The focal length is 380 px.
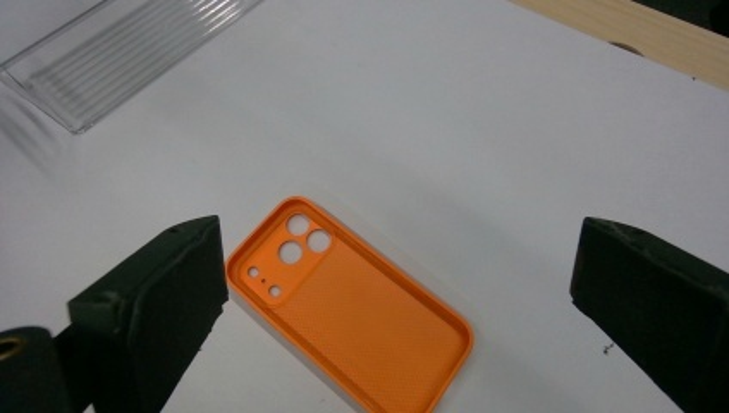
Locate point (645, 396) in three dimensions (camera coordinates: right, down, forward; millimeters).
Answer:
(158, 107, 208)

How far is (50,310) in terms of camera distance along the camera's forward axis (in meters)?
0.246

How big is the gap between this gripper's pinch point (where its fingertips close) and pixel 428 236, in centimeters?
14.6

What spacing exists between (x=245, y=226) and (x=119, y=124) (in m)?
0.151

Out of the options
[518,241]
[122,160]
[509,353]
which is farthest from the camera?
[122,160]

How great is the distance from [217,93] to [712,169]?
0.381 m

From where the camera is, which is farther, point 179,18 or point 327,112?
point 179,18

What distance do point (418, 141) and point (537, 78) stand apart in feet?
0.383

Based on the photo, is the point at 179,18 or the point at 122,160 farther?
the point at 179,18

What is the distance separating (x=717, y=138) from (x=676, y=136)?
0.090ft

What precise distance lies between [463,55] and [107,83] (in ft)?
1.020

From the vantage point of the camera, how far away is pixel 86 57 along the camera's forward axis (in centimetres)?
33.8

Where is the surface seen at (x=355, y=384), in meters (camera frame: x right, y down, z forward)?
(-0.005, 0.105, 0.218)

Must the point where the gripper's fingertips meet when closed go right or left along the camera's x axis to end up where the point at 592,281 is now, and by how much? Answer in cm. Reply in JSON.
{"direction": "right", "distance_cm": 4.2}

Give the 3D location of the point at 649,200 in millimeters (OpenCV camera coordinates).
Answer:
(197, -4, 256)

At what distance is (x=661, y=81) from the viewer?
11.62 inches

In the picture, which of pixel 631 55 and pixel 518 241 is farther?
pixel 631 55

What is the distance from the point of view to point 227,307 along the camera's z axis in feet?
0.791

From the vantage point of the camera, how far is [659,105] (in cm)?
28.6

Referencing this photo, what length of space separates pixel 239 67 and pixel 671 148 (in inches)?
13.68

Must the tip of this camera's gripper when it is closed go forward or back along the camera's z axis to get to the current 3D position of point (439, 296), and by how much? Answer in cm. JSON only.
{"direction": "forward", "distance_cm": 12.4}

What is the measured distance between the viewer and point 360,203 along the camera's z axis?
0.267 meters

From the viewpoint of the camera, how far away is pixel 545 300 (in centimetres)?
23.2

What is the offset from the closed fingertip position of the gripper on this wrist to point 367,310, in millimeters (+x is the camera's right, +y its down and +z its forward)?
(-7, 59, 122)

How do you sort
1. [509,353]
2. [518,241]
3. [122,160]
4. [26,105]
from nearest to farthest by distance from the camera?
[509,353] < [518,241] < [122,160] < [26,105]

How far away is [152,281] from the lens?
6.2cm

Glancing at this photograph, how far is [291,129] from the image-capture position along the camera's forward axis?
0.974ft
